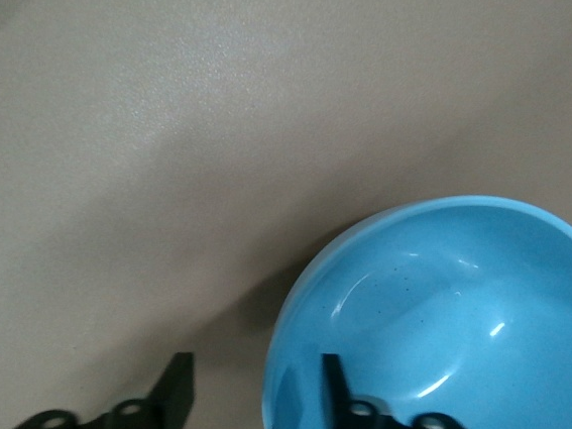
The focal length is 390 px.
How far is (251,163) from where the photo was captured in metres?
0.160

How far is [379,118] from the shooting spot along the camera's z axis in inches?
6.46

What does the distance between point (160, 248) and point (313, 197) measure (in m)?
0.067

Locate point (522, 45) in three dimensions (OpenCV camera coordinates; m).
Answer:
(0.100, -0.071, 0.167)

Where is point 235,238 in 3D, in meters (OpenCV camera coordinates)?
(-0.021, 0.010, 0.165)

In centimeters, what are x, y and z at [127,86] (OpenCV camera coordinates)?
(-6.0, -4.9, 14.9)

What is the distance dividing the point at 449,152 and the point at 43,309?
7.27 inches

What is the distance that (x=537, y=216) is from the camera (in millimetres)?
139

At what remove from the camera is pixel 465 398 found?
18.6cm

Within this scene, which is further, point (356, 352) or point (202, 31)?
point (356, 352)

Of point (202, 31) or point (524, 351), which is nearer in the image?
point (202, 31)

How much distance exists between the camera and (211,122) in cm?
15.5

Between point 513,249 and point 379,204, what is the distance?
5.7cm

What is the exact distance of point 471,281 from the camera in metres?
0.176

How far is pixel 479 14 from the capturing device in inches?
6.38

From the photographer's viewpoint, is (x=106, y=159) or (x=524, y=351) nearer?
(x=106, y=159)

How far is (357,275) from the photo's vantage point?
169mm

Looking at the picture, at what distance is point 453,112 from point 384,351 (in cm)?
11.1

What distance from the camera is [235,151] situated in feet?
0.520

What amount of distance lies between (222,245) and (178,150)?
0.140 ft

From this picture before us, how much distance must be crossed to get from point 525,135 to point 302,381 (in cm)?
14.5
